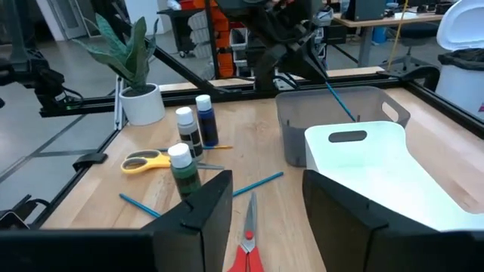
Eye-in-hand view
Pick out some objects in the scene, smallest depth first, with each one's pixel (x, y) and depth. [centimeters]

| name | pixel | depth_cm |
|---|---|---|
| red scissors | [247, 258] | 28.0 |
| green paint bottle | [184, 170] | 31.4 |
| white plastic bin | [373, 160] | 38.1 |
| yellow scissors | [137, 162] | 44.3 |
| dark blue paint bottle | [207, 123] | 46.1 |
| gray plastic bin | [297, 111] | 48.7 |
| potted plant | [142, 103] | 57.0 |
| white trash can | [461, 81] | 156.7 |
| white plastic bin | [197, 21] | 267.9 |
| white plastic bin | [200, 35] | 274.2 |
| white plastic bin | [203, 50] | 282.1 |

